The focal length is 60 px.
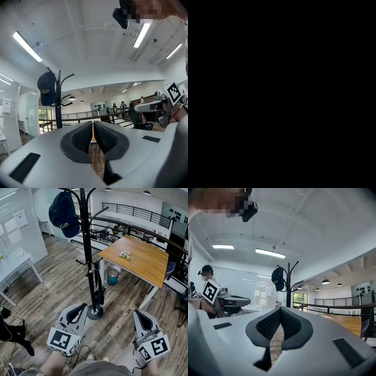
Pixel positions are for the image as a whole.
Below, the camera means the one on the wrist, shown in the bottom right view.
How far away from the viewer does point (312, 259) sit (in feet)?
7.37

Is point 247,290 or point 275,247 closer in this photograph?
point 275,247

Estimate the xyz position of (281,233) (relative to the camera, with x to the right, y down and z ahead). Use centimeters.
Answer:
(-0.4, -204.2, 187.4)

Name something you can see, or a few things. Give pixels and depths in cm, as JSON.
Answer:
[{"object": "rack", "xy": [288, 284], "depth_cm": 64.6}]

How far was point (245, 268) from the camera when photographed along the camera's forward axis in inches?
105.84

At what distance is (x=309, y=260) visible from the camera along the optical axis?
238.0 cm

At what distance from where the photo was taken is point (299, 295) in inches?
252.56

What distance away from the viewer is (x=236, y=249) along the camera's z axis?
225.8cm

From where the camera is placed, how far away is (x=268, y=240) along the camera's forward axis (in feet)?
7.26

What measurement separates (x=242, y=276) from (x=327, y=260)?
3.82 m

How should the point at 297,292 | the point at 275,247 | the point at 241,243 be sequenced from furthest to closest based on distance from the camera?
the point at 297,292
the point at 241,243
the point at 275,247

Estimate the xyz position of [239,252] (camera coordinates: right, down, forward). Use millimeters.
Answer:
(-2367, -1637, 2414)

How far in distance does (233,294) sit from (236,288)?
33.8 centimetres

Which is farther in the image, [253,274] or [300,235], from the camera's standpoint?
[253,274]

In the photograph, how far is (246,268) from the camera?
2725mm

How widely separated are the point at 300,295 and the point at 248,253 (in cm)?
653.6

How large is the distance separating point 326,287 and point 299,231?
234.54 inches

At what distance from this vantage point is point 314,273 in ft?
6.77
